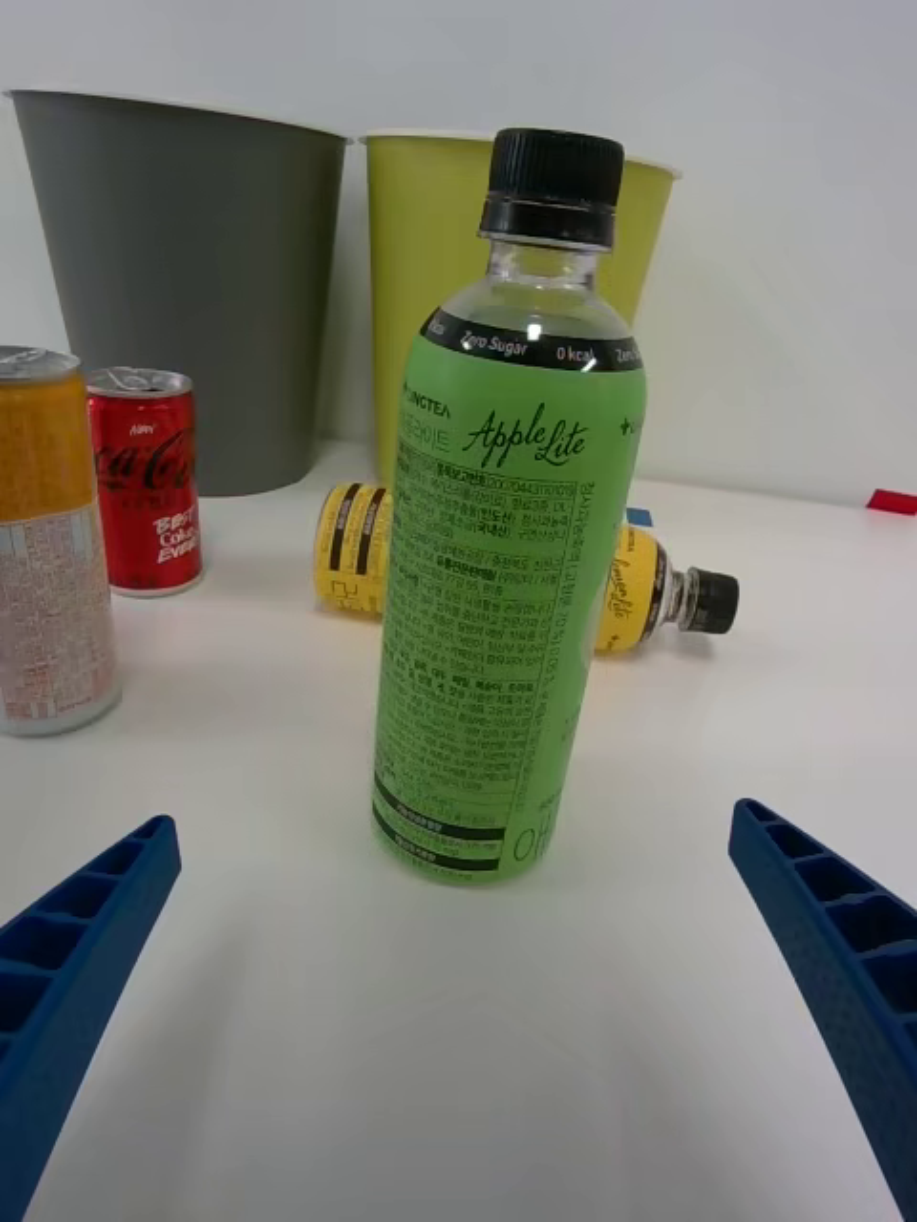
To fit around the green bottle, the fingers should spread 2.3 inches.
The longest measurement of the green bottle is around 7.9 inches.
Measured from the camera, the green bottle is 7.1 inches away.
